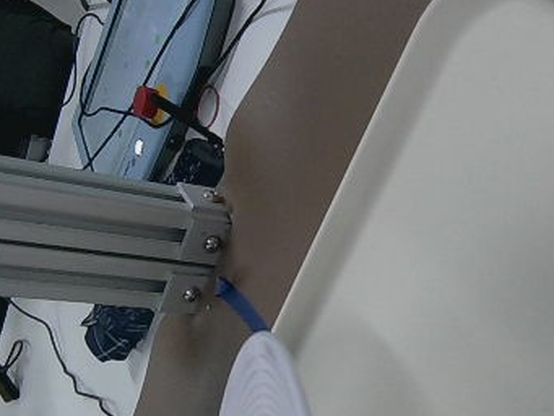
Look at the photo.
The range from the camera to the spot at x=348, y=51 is 34.0 centimetres.
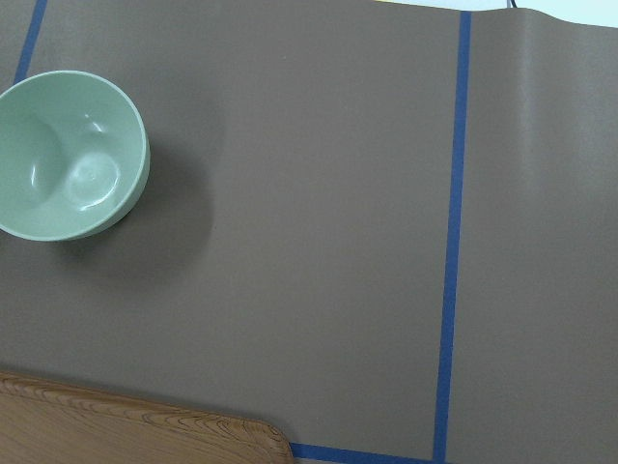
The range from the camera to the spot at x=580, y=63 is 41.3 centimetres.
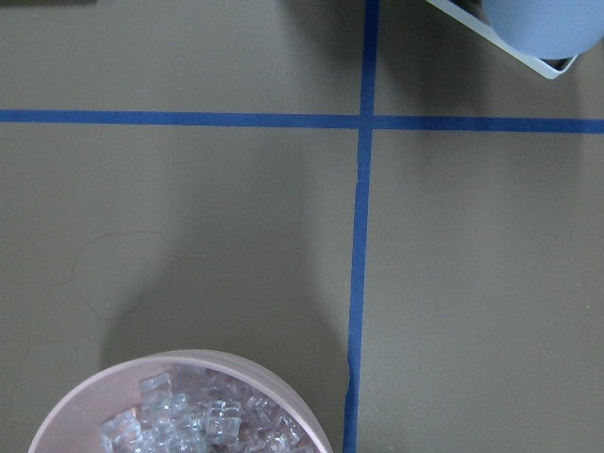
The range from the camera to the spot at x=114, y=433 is 31.4 centimetres.
